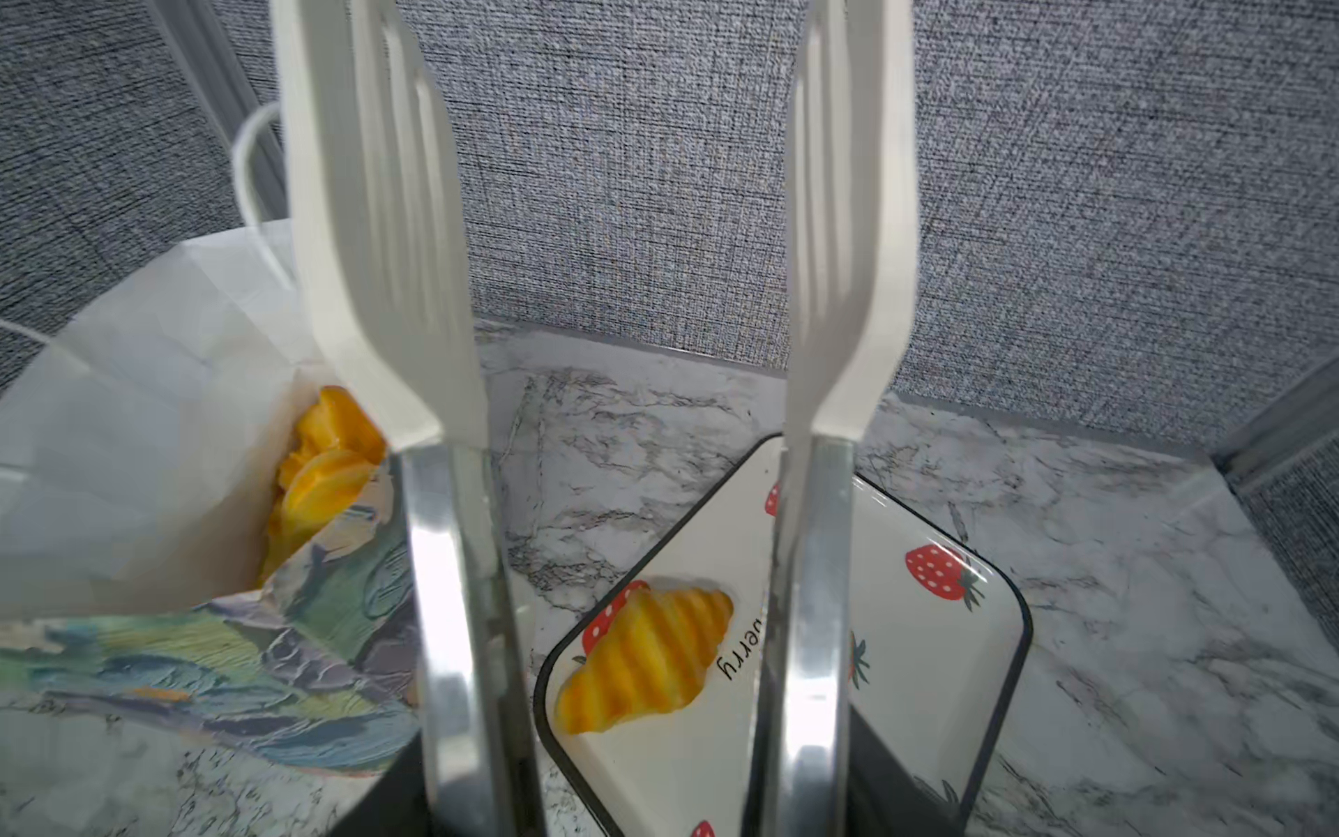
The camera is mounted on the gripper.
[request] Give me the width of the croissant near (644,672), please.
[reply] 7.6 cm
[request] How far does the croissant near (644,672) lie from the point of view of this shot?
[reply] 32.8 cm
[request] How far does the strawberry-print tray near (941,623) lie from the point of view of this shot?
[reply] 39.5 cm
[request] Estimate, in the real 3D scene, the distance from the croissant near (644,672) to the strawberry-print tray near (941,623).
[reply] 26.0 cm
